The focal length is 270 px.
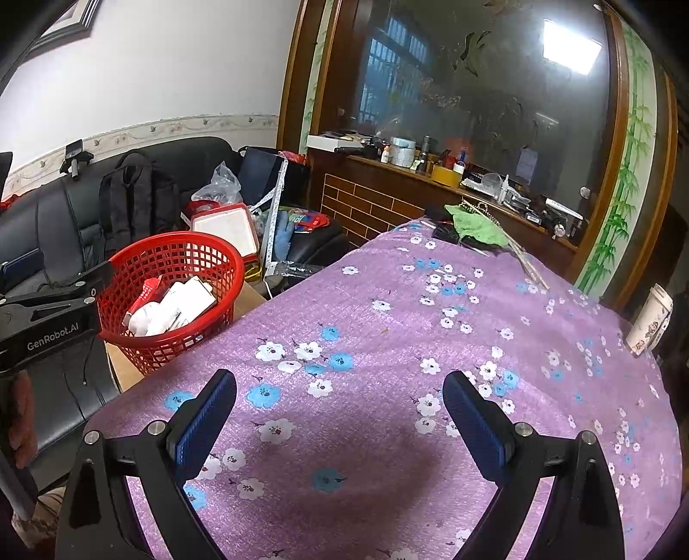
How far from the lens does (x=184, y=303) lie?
0.294 metres

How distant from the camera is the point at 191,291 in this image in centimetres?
30.3

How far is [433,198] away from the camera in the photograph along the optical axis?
2.716 feet

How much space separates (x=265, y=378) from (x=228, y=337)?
63mm

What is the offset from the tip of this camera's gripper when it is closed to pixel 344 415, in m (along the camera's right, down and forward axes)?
(0.003, 0.062, 0.074)

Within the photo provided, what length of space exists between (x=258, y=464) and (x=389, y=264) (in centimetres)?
33.8

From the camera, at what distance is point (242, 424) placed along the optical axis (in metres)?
0.178

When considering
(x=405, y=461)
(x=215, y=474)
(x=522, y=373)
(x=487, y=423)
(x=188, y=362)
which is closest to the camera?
(x=487, y=423)

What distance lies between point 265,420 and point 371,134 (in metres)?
1.265

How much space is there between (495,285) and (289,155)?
42.69 inches

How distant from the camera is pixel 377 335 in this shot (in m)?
0.285

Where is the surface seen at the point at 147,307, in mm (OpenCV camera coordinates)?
(-254, 14, 282)

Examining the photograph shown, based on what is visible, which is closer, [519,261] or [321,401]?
[321,401]

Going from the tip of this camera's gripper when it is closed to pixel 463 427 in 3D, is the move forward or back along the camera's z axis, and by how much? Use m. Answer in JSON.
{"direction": "back", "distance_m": 0.044}

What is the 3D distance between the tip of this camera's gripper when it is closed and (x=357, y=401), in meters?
0.104

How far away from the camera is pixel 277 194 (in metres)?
0.954

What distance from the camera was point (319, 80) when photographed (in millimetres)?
934

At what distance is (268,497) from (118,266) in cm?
33.3

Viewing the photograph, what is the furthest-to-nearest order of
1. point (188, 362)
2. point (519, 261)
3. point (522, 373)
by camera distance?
point (519, 261)
point (522, 373)
point (188, 362)

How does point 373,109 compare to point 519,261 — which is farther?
point 373,109

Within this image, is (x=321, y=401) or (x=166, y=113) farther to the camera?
(x=166, y=113)

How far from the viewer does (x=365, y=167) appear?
971 mm

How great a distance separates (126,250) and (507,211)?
975 mm

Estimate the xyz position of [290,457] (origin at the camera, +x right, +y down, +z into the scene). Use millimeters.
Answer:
(-36, 118, 167)

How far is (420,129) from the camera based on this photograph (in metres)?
0.916

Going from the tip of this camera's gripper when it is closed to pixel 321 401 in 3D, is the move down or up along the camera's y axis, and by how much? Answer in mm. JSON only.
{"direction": "down", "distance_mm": 52}

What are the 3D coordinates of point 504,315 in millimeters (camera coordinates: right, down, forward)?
(262, 30, 360)
